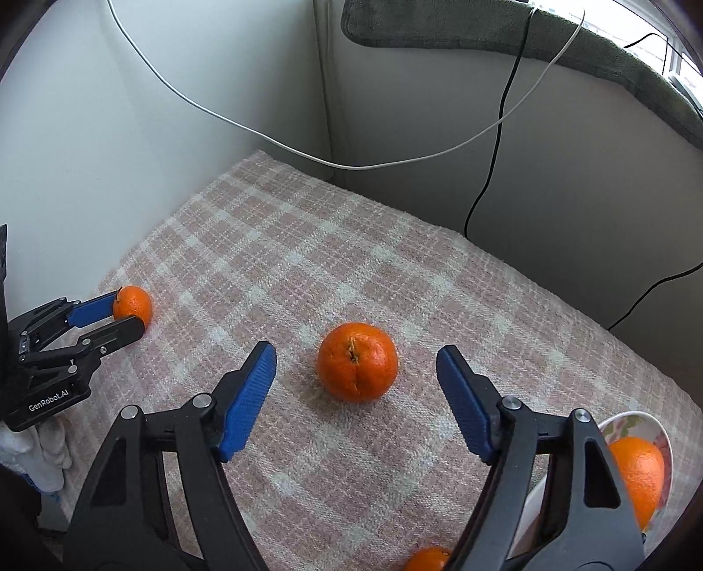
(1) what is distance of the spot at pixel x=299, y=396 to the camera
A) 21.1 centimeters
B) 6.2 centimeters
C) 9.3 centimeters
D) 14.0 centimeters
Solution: D
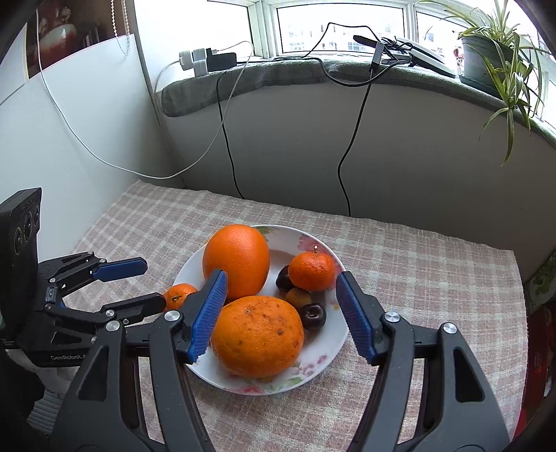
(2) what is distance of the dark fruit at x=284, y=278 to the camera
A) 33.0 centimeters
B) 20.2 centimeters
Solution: B
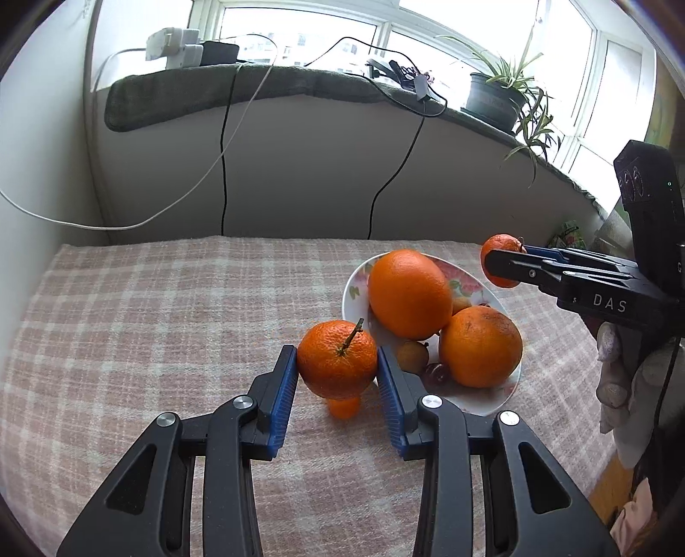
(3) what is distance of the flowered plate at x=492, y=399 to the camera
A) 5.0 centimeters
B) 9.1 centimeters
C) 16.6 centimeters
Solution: C
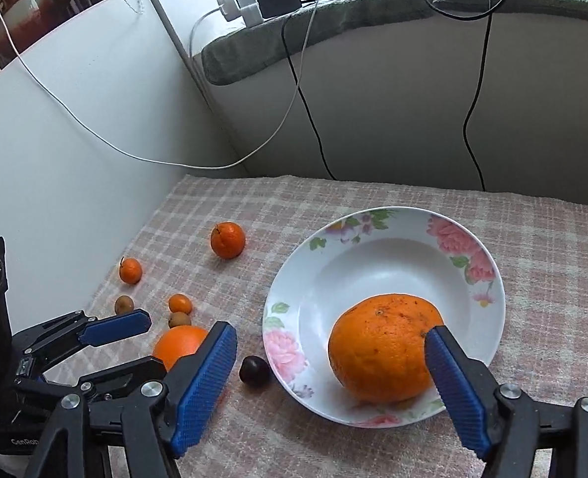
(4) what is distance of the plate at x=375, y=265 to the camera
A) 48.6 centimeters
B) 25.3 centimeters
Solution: B
